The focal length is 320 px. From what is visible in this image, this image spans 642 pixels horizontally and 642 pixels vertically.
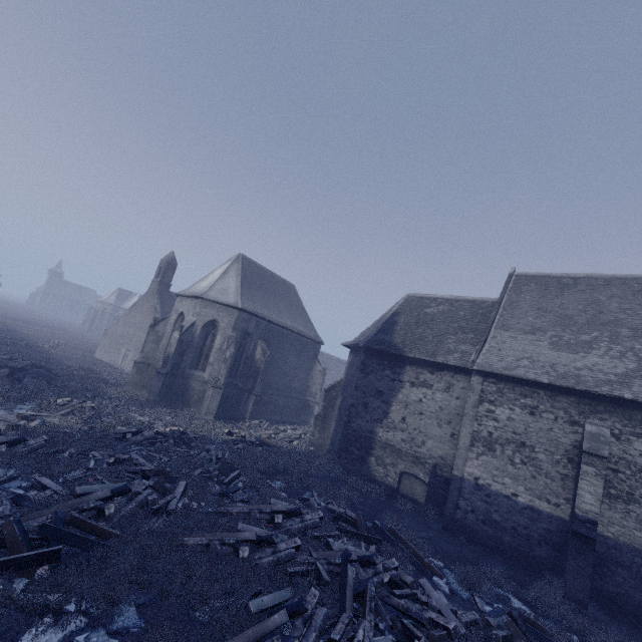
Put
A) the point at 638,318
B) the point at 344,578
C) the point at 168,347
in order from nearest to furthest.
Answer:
the point at 344,578 → the point at 638,318 → the point at 168,347

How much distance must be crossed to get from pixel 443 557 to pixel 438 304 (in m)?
13.2

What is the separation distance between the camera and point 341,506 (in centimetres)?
1222

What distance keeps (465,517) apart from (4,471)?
610 inches

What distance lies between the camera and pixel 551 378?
498 inches

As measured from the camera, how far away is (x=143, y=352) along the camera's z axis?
2211 centimetres

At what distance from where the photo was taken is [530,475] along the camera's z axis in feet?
40.5

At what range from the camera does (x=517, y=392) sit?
44.0ft

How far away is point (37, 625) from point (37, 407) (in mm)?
11540

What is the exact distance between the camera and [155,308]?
3164cm

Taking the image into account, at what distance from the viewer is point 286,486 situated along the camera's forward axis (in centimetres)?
1295

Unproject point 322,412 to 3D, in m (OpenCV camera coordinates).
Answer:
(0.10, 6.11, 21.38)

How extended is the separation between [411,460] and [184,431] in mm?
10973

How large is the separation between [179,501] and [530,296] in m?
17.8

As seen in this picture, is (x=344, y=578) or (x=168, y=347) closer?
(x=344, y=578)

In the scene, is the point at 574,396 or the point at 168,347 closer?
the point at 574,396

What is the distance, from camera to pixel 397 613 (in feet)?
23.6

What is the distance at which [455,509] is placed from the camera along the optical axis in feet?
44.1

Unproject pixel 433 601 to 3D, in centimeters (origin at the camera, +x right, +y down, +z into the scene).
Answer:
(261, 648, 742)

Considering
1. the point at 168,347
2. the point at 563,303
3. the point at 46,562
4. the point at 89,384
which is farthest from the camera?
the point at 89,384

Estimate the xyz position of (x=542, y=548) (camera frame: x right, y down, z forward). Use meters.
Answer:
(7.97, 8.18, 11.56)

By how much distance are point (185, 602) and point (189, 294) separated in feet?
62.3

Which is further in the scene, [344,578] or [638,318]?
[638,318]
